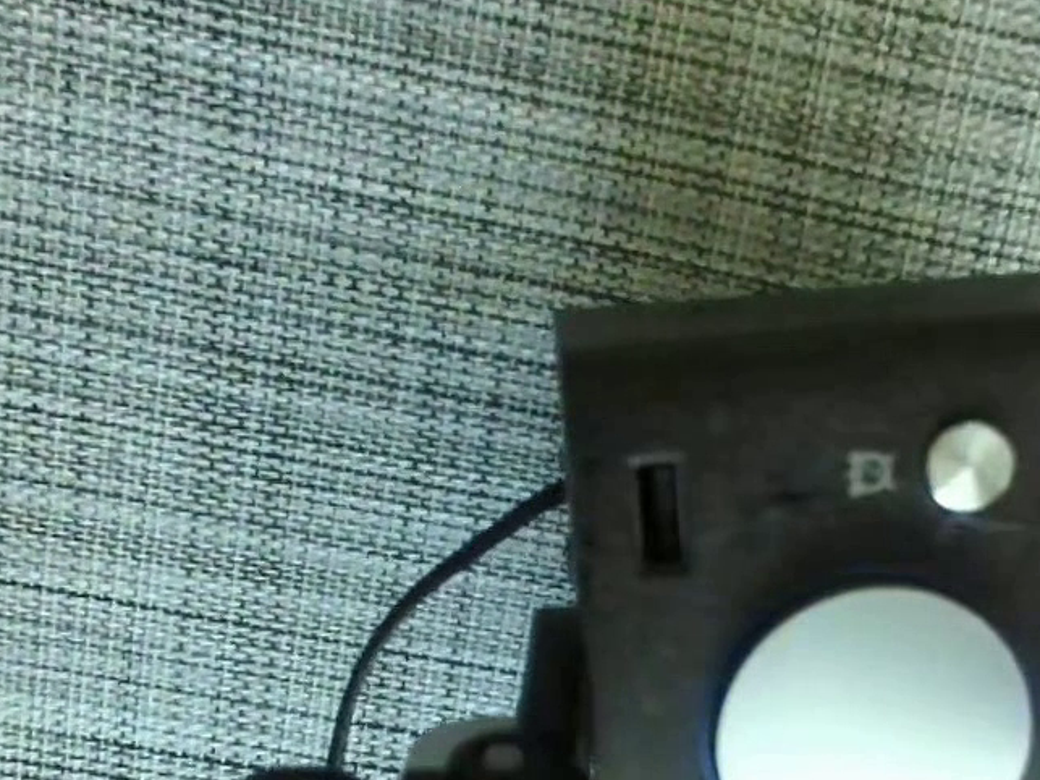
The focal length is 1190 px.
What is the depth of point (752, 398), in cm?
14.0
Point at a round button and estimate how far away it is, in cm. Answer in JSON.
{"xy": [875, 707], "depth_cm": 14.5}
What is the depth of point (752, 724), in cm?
14.6
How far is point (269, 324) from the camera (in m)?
0.206
